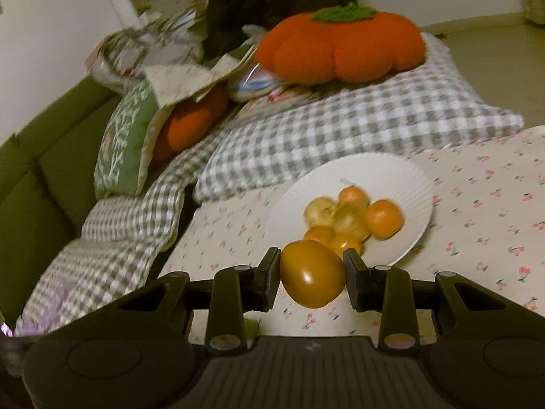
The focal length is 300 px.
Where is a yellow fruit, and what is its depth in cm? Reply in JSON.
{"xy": [310, 271], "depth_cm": 12.1}
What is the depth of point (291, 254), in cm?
12.8
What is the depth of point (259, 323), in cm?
32.3
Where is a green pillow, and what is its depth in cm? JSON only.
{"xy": [136, 122], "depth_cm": 58.7}
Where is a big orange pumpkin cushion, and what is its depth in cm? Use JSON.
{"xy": [306, 50], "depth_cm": 50.5}
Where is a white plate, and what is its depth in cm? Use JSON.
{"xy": [385, 176], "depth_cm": 37.9}
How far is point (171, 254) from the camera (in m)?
0.503
